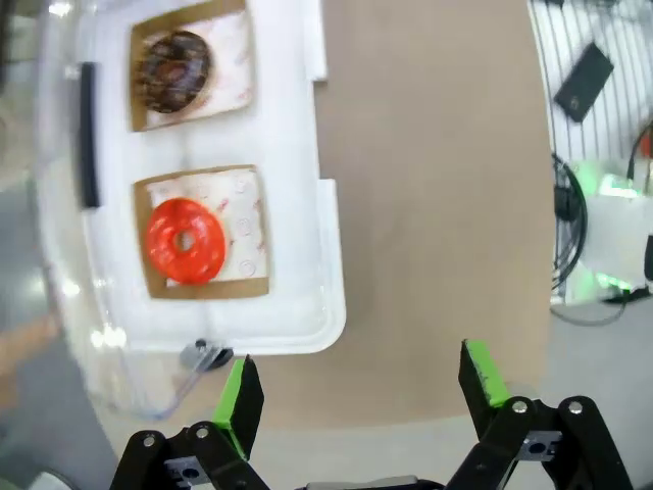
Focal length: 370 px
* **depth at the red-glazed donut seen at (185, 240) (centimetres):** 37
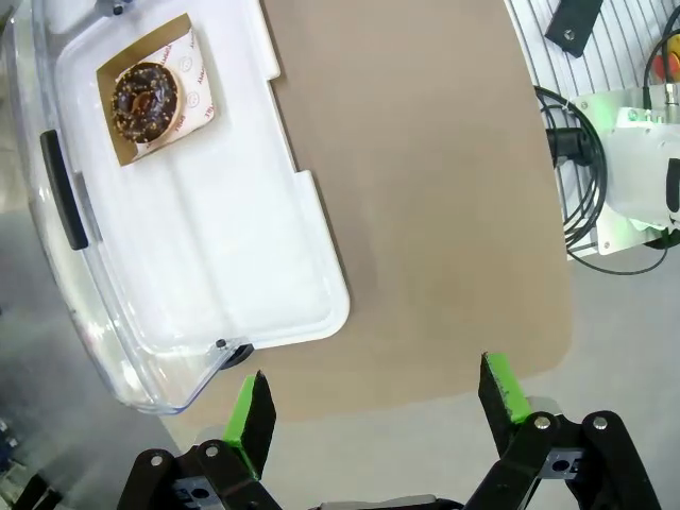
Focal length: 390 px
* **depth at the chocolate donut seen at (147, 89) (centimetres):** 36
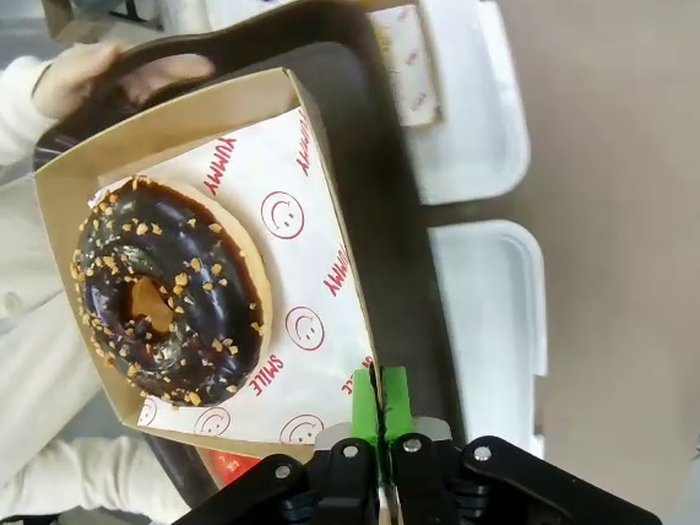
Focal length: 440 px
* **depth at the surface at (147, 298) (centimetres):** 15
